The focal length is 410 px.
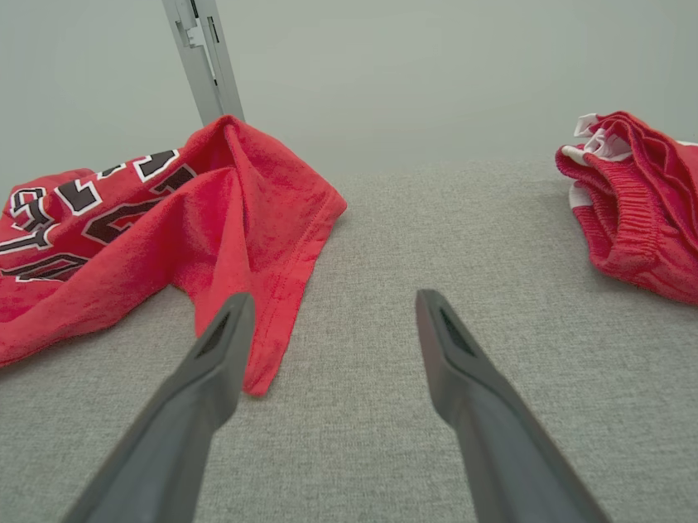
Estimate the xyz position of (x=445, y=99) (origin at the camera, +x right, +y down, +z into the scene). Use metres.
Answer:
(0.148, -0.251, 0.651)

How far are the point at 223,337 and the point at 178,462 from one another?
29 millimetres

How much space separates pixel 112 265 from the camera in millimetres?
224

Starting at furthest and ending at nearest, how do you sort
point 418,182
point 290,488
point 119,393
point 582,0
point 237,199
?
point 582,0
point 418,182
point 237,199
point 119,393
point 290,488

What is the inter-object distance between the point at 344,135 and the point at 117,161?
41.1 cm

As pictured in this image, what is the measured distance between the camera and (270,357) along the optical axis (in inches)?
8.05

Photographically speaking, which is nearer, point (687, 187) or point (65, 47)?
point (687, 187)

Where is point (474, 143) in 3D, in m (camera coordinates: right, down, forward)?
(0.204, -0.192, 0.689)

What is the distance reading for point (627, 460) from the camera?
0.520ft

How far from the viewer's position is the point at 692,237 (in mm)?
201

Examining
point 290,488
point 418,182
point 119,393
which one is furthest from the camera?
point 418,182

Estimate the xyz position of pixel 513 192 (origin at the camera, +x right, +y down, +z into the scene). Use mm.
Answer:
(127, -53, 328)

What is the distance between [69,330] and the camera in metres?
0.217

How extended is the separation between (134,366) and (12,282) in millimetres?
121

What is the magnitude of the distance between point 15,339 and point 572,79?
73.7 cm

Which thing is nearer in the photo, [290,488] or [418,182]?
[290,488]

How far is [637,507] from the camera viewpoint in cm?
14.6

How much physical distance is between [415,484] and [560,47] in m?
0.659

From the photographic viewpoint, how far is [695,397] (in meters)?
0.176

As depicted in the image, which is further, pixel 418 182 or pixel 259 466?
pixel 418 182

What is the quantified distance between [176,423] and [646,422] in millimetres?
184

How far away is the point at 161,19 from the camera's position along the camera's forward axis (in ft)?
1.926

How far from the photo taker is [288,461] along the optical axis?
16.8 cm
